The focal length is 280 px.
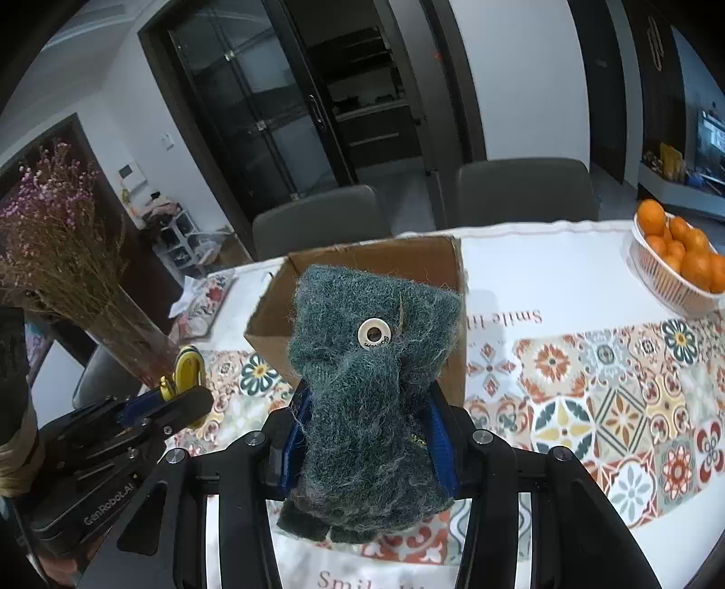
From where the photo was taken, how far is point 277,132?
49.59 inches

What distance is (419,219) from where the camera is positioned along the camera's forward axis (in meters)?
2.066

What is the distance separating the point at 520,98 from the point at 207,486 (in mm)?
1461

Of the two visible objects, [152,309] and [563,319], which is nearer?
[563,319]

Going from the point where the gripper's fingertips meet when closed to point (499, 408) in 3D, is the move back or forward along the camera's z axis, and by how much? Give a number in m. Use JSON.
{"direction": "forward", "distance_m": 0.169}

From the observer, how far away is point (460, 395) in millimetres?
288

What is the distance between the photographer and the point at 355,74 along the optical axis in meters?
2.460

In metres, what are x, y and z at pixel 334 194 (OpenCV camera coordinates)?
(-0.077, -0.280, 0.623)

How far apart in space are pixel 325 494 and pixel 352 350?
5.0 cm

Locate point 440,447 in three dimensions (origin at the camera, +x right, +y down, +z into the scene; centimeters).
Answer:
(2.3, 4.3, 7.9)

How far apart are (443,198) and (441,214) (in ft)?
0.377

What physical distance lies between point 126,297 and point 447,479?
57.1cm

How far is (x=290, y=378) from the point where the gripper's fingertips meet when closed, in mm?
243

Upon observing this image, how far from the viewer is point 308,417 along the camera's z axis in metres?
0.090

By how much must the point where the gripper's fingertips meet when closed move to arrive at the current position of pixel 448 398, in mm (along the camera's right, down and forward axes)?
(90, 61, 165)

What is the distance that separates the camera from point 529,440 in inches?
10.19

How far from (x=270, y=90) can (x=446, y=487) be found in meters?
1.653

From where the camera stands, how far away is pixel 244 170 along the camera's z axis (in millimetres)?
1460

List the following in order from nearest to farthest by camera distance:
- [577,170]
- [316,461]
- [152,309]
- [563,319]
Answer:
[316,461] < [563,319] < [577,170] < [152,309]

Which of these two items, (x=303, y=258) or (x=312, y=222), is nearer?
(x=303, y=258)

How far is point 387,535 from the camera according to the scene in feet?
0.771

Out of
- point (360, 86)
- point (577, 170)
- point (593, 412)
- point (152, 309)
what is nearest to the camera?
point (593, 412)

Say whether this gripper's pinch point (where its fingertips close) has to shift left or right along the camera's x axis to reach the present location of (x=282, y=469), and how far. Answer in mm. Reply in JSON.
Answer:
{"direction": "left", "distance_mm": 25}

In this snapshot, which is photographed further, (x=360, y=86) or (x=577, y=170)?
(x=360, y=86)

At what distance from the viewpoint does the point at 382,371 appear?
0.081 meters

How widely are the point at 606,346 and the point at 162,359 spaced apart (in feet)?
2.504

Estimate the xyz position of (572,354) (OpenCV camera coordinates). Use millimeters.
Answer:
(282, 59, 304)
